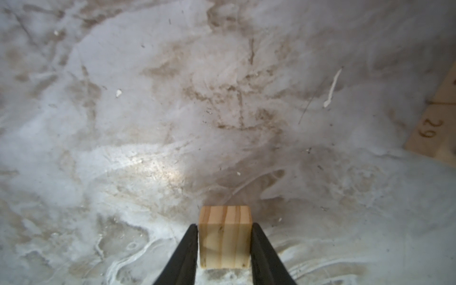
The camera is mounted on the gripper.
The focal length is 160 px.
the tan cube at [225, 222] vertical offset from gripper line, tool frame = 0.012 metres up.
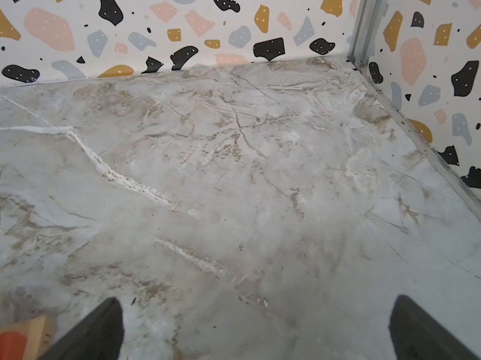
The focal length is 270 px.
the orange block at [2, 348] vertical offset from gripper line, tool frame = 0.079 metres down.
